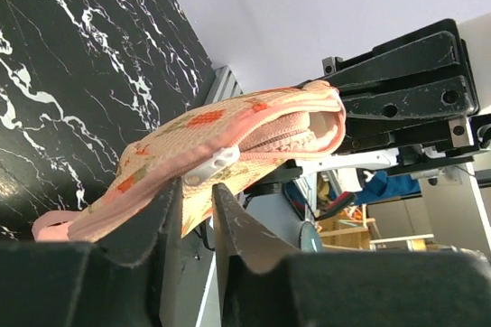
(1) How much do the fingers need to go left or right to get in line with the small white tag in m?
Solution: Right by 0.011 m.
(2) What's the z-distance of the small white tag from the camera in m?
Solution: 0.138 m.
